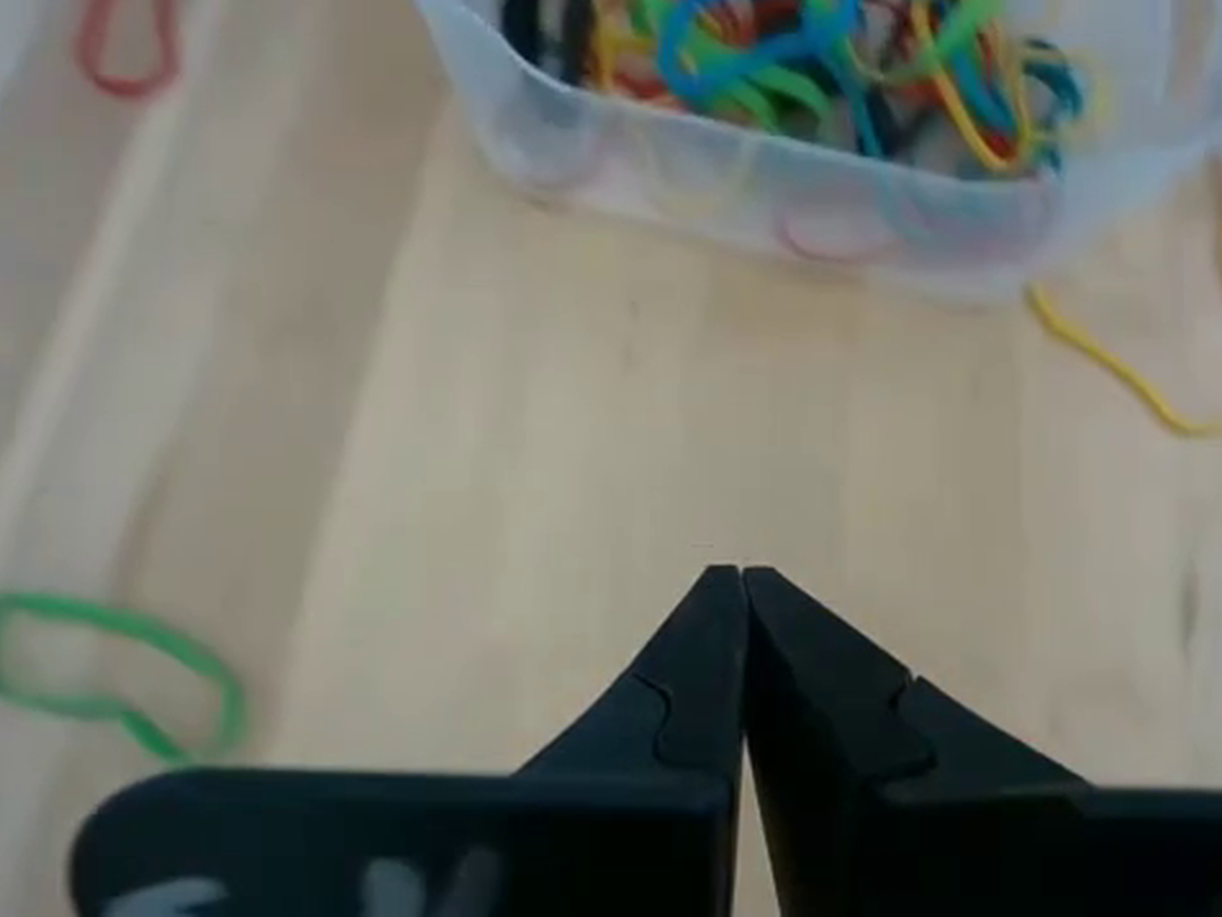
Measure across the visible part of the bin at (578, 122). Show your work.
Physical size: about 18.4 cm
Edges: (486, 146), (1213, 146)
Apparent size = 1213 - 486 = 727 px
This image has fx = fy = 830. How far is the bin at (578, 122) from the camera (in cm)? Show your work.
Depth = focal length * physical size / apparent size = 830 * 18.4 / 727 = 21.0 cm
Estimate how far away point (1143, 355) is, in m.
0.25
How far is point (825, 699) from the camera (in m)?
0.07
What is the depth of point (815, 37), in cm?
23.3
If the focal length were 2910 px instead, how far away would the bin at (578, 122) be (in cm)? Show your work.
Depth = focal length * physical size / apparent size = 2910 * 18.4 / 727 = 73.7 cm
